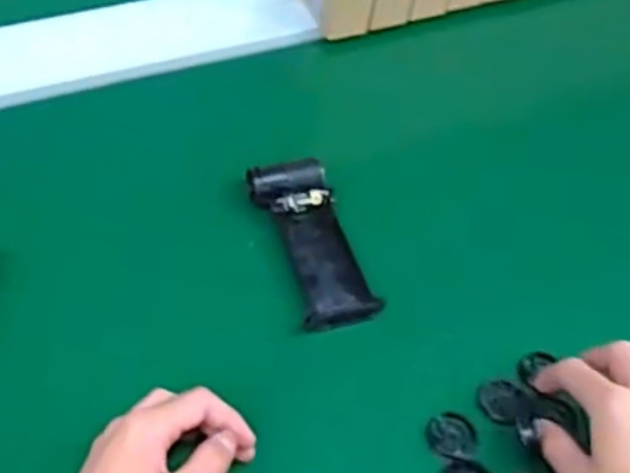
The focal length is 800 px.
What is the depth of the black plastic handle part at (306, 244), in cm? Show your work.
Opposite edges: (278, 163), (346, 325)
Actual size ≈ 13.8 cm
Size in the image = sqrt((346 - 278)^2 + (325 - 163)^2) = 176 px
Depth = focal length * actual size / size in the image = 800 * 13.8 / 176 = 62.7 cm
